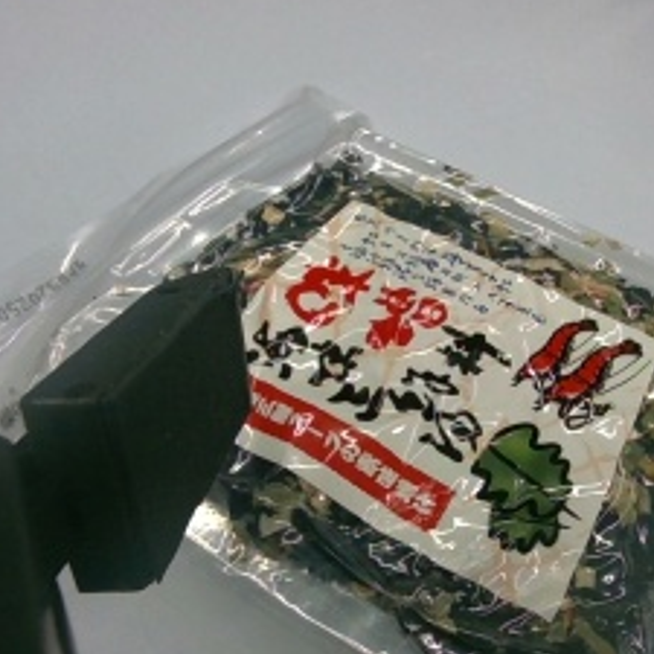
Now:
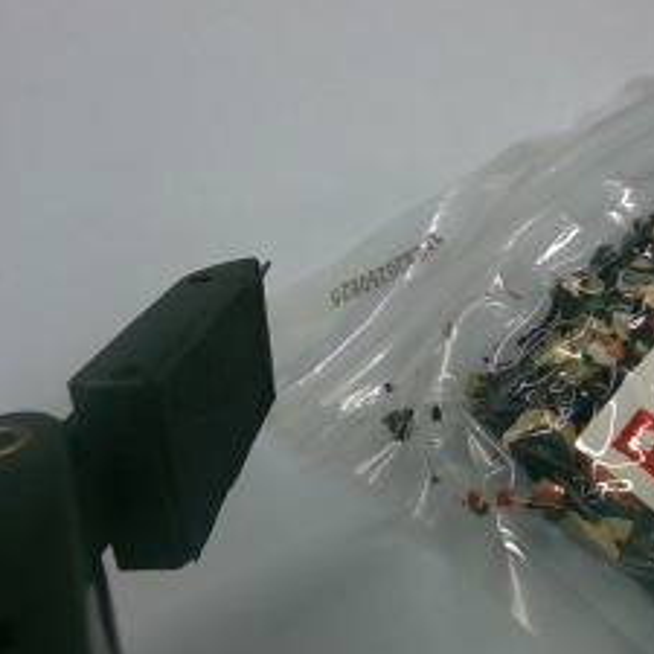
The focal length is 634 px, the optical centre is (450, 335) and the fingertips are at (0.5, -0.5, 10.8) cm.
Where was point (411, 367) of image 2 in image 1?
[27, 370]
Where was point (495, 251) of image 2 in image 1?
[117, 262]
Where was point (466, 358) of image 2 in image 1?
[74, 352]
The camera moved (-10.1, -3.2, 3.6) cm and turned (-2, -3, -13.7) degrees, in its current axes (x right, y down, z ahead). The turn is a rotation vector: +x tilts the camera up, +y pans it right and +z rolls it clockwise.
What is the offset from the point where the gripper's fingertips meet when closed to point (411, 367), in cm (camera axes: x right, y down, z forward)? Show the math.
Match in image 1: (27, 370)
Lens distortion: small
Corrected for the turn = (27, 370) rotated by (2, 3, 13.7) degrees = (79, 253)
Shift in x = 79 - 411 = -332 px
Pixels from centre = 79 - 450 = -371 px
Depth = (focal length * move right - pixels from centre * move ahead) / shift = (634 * (-10.1) - (-371) * 3.6) / (-332) = (-6403.4 - (-1335.6)) / (-332) = -5067.8 / (-332) = 15.3 cm
Right of the camera = (x - centre x) * depth / focal length = (411 - 450) * 15.3 / 634 = -0.9 cm
Down from the camera = (y - centre y) * depth / focal length = (367 - 335) * 15.3 / 634 = 0.8 cm
From the fingertips = (right, down, depth) - fingertips = (-0.9, 0.8, 15.3) - (0.5, -0.5, 10.8) = (-1.4, 1.3, 4.5) cm
If I closed now, would that point be between the fingertips? no
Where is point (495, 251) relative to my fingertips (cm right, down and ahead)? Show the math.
Match in image 1: (117, 262)
Lens distortion: small
Corrected for the turn = (117, 262) rotated by (2, 3, 13.7) degrees = (185, 170)
Shift in x = 185 - 495 = -310 px
Pixels from centre = 185 - 450 = -265 px
Depth = (focal length * move right - pixels from centre * move ahead) / shift = (634 * (-10.1) - (-265) * 3.6) / (-310) = (-6403.4 - (-954)) / (-310) = -5449.4 / (-310) = 17.6 cm
Right of the camera = (x - centre x) * depth / focal length = (495 - 450) * 17.6 / 634 = 1.2 cm
Down from the camera = (y - centre y) * depth / focal length = (251 - 335) * 17.6 / 634 = -2.3 cm
From the fingertips = (right, down, depth) - fingertips = (1.2, -2.3, 17.6) - (0.5, -0.5, 10.8) = (0.7, -1.8, 6.8) cm
If I closed now, would that point be between the fingertips? no
